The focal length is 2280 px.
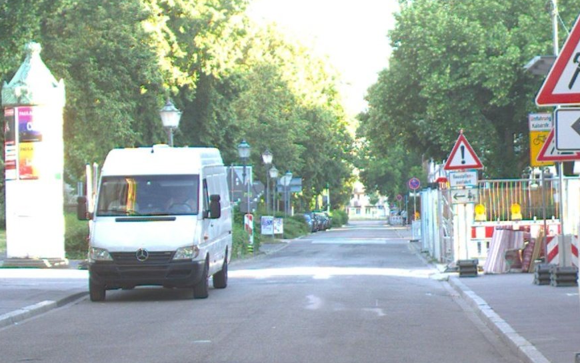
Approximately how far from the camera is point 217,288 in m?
36.7

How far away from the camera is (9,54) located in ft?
246

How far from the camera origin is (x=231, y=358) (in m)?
21.9

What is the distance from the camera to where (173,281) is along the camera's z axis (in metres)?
36.9

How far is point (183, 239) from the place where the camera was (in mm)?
36265

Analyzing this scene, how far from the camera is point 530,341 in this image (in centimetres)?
2535

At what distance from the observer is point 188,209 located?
38021 mm
